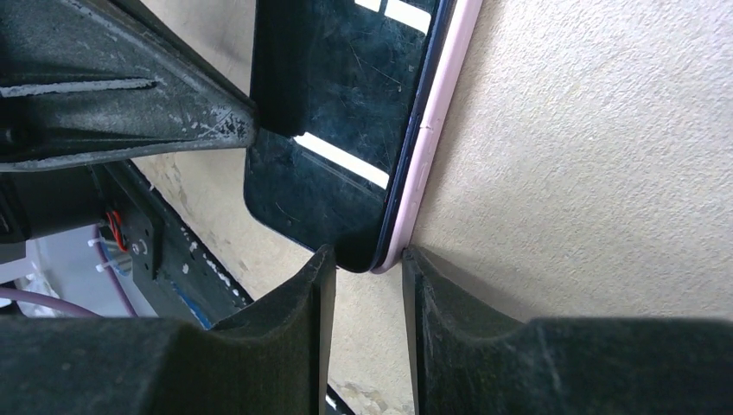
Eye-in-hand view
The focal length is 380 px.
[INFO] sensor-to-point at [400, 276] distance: 160 mm
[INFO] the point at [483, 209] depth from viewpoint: 128 mm
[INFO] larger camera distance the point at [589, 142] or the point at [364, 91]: The point at [364, 91]
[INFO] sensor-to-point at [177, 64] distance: 116 mm
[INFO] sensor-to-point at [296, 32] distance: 137 mm
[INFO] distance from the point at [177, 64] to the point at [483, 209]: 109 mm
